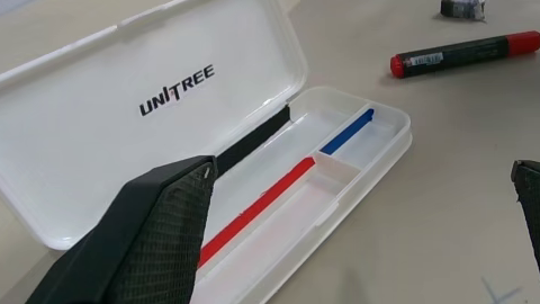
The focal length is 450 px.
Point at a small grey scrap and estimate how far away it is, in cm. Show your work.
Location: (462, 6)
Edge pixels: (441, 5), (484, 8)
Span in the image = sqrt((484 - 441)**2 + (8 - 5)**2) = 43 px
Real span ~ 3.9 cm
Depth = focal length * real span / span in the image = 450 * 3.9 / 43 = 40.8 cm
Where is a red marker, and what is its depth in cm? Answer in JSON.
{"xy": [466, 55], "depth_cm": 33.7}
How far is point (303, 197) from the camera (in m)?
0.252
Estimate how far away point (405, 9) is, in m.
0.453
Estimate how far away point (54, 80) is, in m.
0.187
